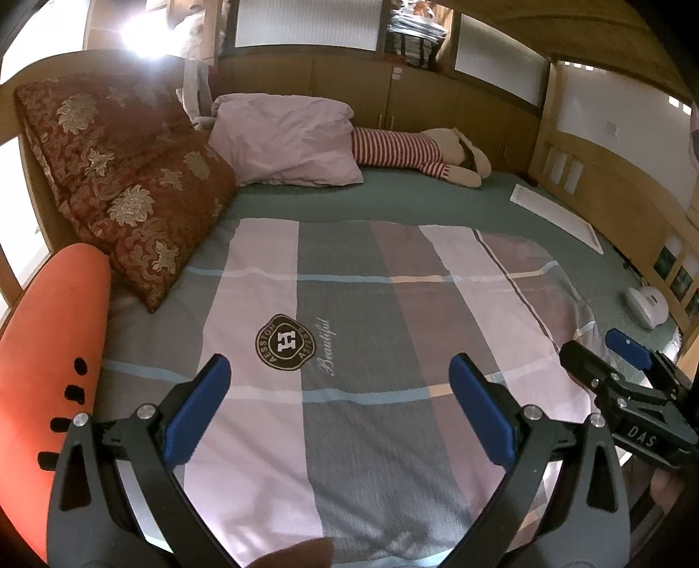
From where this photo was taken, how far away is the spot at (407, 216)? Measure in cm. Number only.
64.1
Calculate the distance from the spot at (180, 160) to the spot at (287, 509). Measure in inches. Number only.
21.5
